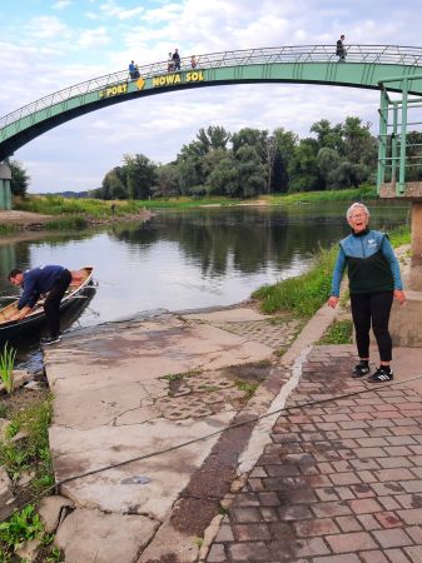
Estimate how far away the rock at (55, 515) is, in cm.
403.9
